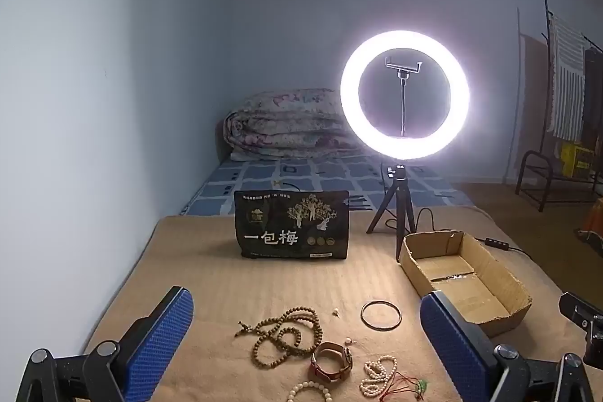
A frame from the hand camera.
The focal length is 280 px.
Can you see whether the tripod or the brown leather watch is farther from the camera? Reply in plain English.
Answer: That would be the tripod.
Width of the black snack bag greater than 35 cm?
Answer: no
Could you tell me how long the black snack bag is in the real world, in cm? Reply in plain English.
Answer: Around 23.4 cm long.
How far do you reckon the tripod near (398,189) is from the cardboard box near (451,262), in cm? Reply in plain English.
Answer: 20.1 cm
